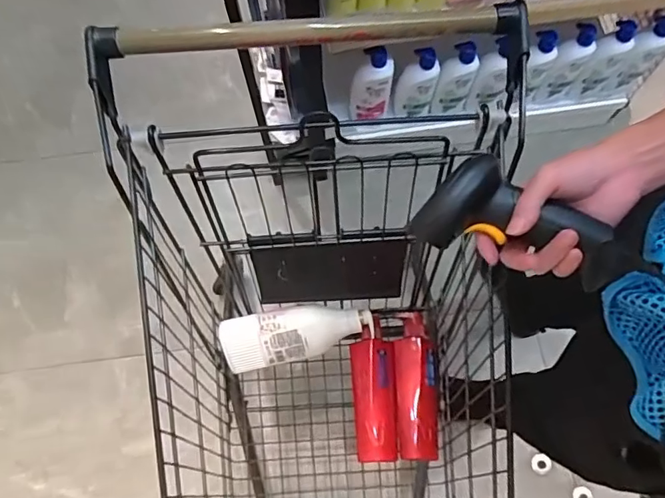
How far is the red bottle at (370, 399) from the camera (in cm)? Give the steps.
Opposite edges: (373, 319), (383, 461)
Physical size ≈ 23.8 cm
Size in pixels = sqrt((383 - 373)^2 + (461 - 319)^2) = 142 px
Focal length ≈ 510 px
Distance from the camera = focal length * physical size / size in pixels = 510 * 23.8 / 142 = 85.5 cm
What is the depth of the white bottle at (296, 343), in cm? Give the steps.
Opposite edges: (221, 349), (372, 317)
Physical size ≈ 25.5 cm
Size in pixels = sqrt((372 - 221)^2 + (349 - 317)^2) = 154 px
Distance from the camera = focal length * physical size / size in pixels = 510 * 25.5 / 154 = 84.4 cm
